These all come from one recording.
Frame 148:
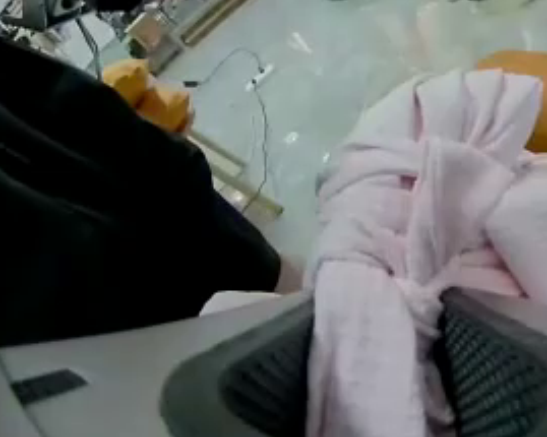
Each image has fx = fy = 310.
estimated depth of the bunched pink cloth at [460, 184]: 9.6 cm
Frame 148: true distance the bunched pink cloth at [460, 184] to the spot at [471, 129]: 2.4 cm
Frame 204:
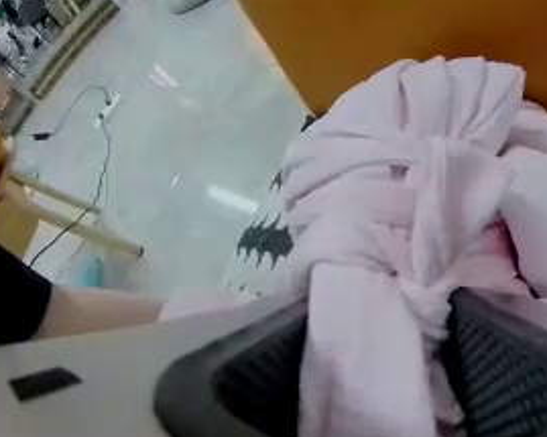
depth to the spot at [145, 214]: 107.5 cm
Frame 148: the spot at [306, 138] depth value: 126.1 cm
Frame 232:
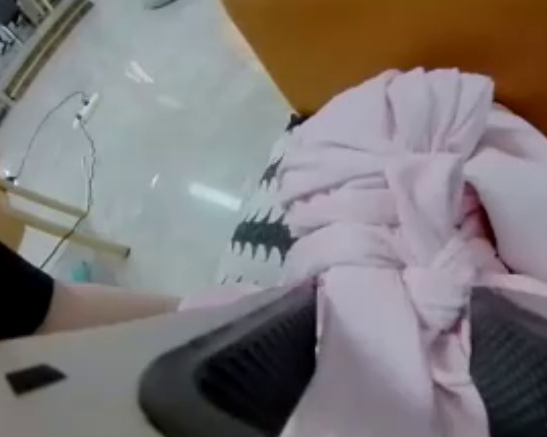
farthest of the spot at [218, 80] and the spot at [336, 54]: The spot at [218, 80]
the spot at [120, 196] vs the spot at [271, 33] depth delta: 92.1 cm
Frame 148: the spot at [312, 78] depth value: 146.7 cm
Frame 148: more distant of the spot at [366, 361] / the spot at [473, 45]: The spot at [473, 45]
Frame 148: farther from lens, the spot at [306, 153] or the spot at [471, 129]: The spot at [306, 153]
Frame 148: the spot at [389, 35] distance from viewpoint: 124.7 cm
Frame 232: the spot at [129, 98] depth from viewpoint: 142.3 cm
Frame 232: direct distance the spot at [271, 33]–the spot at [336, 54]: 5.9 cm
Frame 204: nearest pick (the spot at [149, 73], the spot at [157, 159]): The spot at [157, 159]
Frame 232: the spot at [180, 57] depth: 134.8 cm
